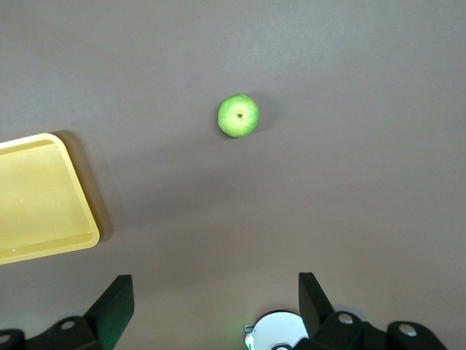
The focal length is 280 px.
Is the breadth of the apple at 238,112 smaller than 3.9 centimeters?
Nope.
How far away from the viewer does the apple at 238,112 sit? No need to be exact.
49 centimeters.
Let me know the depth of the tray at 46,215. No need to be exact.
64 centimeters.
